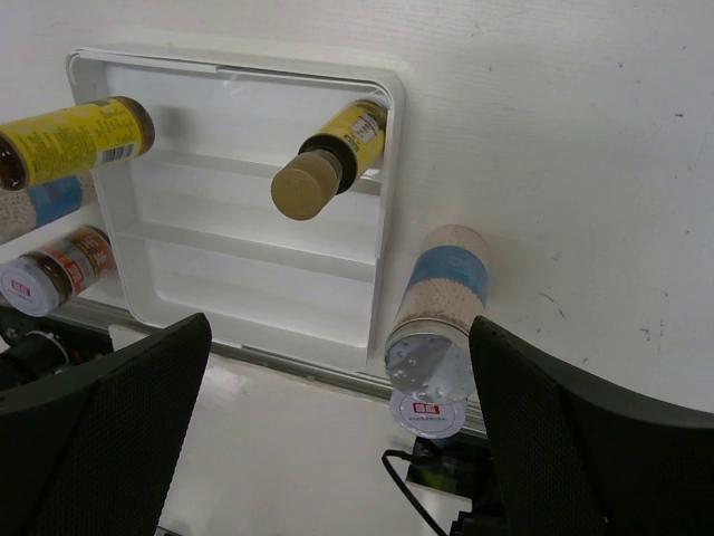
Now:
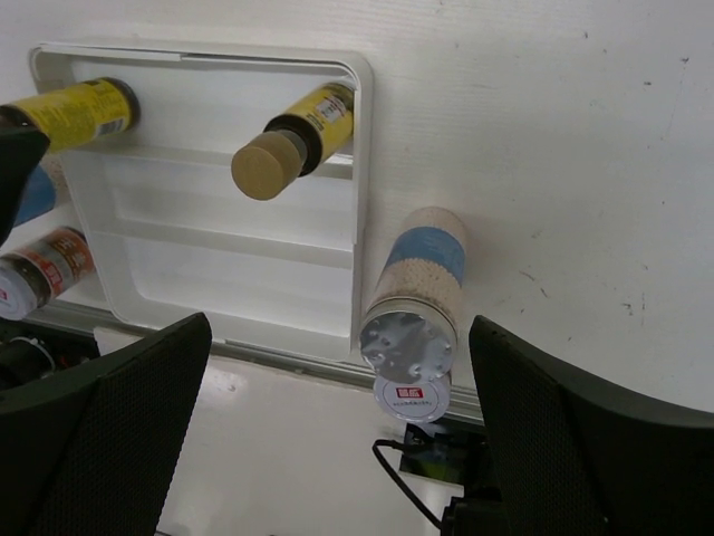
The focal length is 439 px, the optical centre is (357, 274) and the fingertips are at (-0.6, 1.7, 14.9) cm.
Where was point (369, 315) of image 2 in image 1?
[396, 335]
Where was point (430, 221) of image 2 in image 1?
[454, 240]
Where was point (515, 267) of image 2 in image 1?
[535, 288]
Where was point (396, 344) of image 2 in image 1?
[420, 363]
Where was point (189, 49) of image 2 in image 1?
[224, 61]
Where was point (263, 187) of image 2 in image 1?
[302, 207]
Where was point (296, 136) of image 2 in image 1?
[333, 157]
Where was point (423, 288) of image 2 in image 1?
[449, 310]
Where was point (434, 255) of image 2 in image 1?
[459, 275]
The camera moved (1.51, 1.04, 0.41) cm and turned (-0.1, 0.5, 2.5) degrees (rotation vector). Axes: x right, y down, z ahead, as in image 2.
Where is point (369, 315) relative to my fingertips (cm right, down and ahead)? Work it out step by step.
In image 1: (396, 335)
Lens distortion: small
With the camera's turn undone = (396, 335) rotated by (0.1, -0.5, -2.5) degrees = (395, 332)
Shift in x = 395 - 369 = 26 px
Pixels from centre = 395 - 357 = 38 px
Depth = (focal length × move right - pixels from centre × move ahead) / shift = (439 × 1.51 - 38 × 0.41) / 26 = (662.89 - 15.58) / 26 = 647.31 / 26 = 24.9 cm
Right of the camera = (x - centre x) × depth / focal length = (369 - 357) × 24.9 / 439 = 0.7 cm
Down from the camera = (y - centre y) × depth / focal length = (315 - 274) × 24.9 / 439 = 2.3 cm
Offset = (right, down, depth) - fingertips = (0.7, 2.3, 24.9) - (-0.6, 1.7, 14.9) = (1.3, 0.6, 10.0) cm
Between the fingers? no
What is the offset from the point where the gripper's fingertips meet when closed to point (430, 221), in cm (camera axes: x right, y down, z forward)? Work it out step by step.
In image 1: (454, 240)
Lens distortion: small
With the camera's turn undone = (454, 240) rotated by (0.1, -0.5, -2.5) degrees = (448, 235)
Shift in x = 448 - 430 = 18 px
Pixels from centre = 448 - 357 = 91 px
Depth = (focal length × move right - pixels from centre × move ahead) / shift = (439 × 1.51 - 91 × 0.41) / 18 = (662.89 - 37.31) / 18 = 625.58 / 18 = 34.8 cm
Right of the camera = (x - centre x) × depth / focal length = (430 - 357) × 34.8 / 439 = 5.8 cm
Down from the camera = (y - centre y) × depth / focal length = (221 - 274) × 34.8 / 439 = -4.2 cm
Offset = (right, down, depth) - fingertips = (5.8, -4.2, 34.8) - (-0.6, 1.7, 14.9) = (6.4, -5.9, 19.9) cm
Between the fingers? no
